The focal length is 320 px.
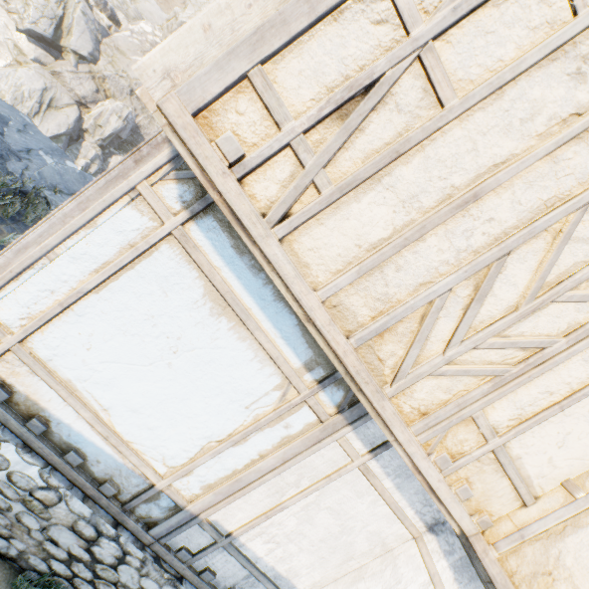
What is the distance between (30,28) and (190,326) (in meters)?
30.8

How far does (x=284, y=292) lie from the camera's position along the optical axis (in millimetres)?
2292

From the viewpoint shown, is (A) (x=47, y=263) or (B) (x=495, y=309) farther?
(A) (x=47, y=263)

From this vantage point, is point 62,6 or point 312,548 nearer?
point 312,548

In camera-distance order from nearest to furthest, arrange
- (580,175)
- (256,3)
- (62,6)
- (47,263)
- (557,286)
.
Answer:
(256,3), (580,175), (557,286), (47,263), (62,6)

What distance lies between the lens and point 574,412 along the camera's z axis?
8.81ft

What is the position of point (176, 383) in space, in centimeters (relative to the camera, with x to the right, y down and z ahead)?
(-112, 84, 306)

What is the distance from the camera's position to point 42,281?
2702 millimetres

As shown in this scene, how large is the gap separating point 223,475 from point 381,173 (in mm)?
3282

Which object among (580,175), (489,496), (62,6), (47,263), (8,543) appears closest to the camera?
(580,175)

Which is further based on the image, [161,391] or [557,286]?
[161,391]

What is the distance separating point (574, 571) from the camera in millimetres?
2448

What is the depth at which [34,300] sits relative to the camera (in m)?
2.75

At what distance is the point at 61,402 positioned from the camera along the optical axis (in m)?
3.05

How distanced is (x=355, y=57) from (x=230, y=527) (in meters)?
4.51

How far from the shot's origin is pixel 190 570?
12.2 ft

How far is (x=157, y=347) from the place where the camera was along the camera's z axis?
2.94 m

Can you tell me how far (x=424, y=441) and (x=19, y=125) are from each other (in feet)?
33.1

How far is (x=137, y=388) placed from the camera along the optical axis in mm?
3049

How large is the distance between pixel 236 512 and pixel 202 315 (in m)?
2.32

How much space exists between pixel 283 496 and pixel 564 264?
344 centimetres

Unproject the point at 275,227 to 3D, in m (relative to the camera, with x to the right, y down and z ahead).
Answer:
(-0.13, -0.44, 2.09)

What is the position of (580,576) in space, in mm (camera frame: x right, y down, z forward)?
(2141, 2109, 2411)
